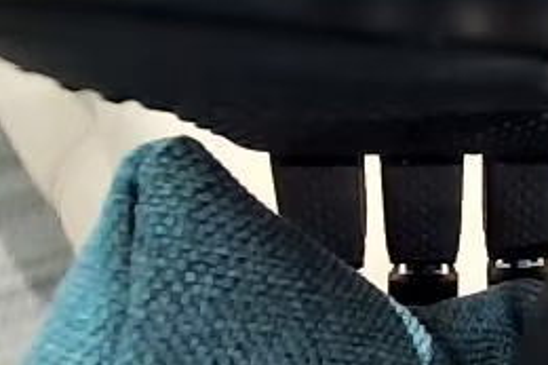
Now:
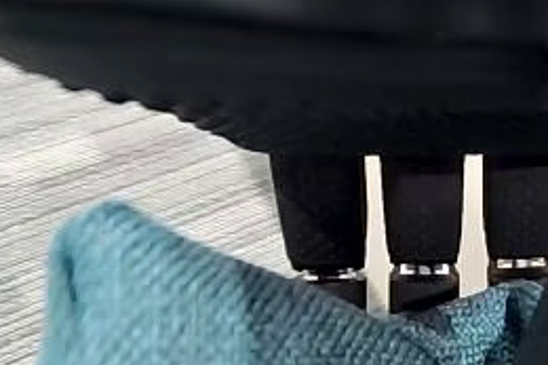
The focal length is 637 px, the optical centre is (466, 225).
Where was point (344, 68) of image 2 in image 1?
on the gripper
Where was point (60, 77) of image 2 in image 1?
on the gripper
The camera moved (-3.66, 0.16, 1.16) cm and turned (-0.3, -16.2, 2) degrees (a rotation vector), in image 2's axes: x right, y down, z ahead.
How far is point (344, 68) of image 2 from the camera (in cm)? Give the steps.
Same point in image 1: it moves with the camera, so can't triangulate
Depth by eye: about 6.5 cm
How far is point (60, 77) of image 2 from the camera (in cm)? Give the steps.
Same point in image 1: it moves with the camera, so can't triangulate
Depth by eye: about 6.5 cm
